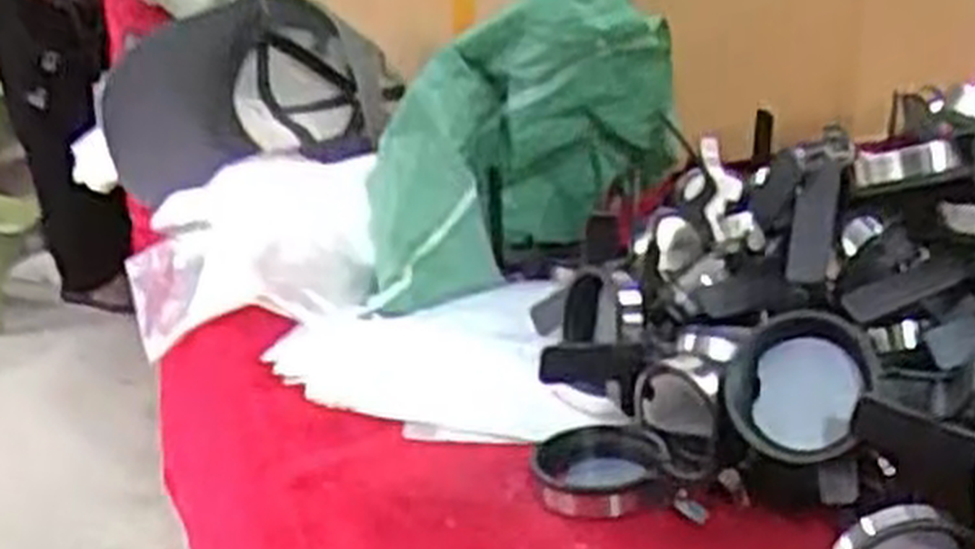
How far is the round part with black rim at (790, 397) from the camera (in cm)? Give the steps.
Edge pixels: (722, 386), (875, 386)
Real size ≈ 7.2 cm
Size in the image = 875 - 722 = 153 px
Focal length ≈ 1210 px
Depth = focal length · real size / size in the image = 1210 · 7.2 / 153 = 56.9 cm
